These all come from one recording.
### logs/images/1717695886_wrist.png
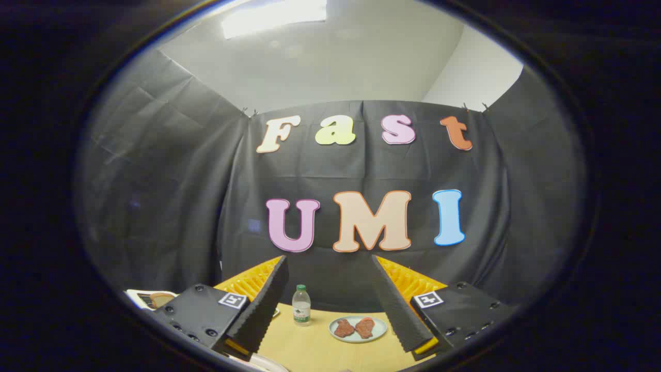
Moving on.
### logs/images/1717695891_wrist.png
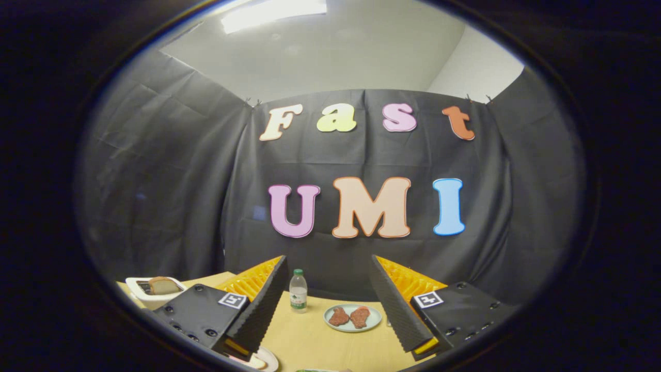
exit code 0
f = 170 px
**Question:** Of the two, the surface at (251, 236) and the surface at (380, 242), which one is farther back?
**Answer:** the surface at (251, 236)

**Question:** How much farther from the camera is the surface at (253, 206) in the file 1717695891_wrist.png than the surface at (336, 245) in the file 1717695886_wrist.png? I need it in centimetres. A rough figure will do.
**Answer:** 16 cm

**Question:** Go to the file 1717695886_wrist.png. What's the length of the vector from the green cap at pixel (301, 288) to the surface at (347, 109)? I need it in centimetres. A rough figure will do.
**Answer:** 112 cm

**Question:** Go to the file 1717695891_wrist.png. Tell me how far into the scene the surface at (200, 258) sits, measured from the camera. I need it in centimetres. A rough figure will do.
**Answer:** 68 cm

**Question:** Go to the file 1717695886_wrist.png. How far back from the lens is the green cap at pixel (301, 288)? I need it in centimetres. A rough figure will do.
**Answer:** 44 cm

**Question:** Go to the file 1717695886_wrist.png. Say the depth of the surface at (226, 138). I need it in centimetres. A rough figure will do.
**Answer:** 93 cm

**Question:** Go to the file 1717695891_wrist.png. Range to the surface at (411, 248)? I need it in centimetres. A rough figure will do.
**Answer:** 67 cm

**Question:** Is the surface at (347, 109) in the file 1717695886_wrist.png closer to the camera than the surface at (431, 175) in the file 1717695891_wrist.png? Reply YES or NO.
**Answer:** NO

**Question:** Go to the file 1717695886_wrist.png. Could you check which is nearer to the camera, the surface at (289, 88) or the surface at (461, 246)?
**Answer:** the surface at (461, 246)

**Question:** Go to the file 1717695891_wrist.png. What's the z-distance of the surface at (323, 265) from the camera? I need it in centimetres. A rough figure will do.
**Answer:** 73 cm

